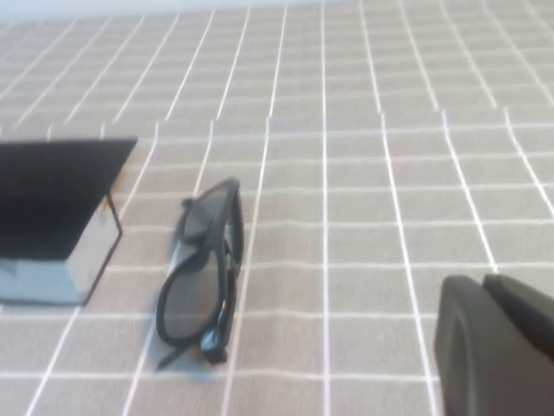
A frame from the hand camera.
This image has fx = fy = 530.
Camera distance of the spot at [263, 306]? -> approx. 30.2 cm
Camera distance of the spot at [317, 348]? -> approx. 27.8 cm
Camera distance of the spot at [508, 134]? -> approx. 43.1 cm
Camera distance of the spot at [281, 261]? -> approx. 33.0 cm
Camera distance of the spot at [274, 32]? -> approx. 64.3 cm
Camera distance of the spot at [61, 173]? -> approx. 35.5 cm
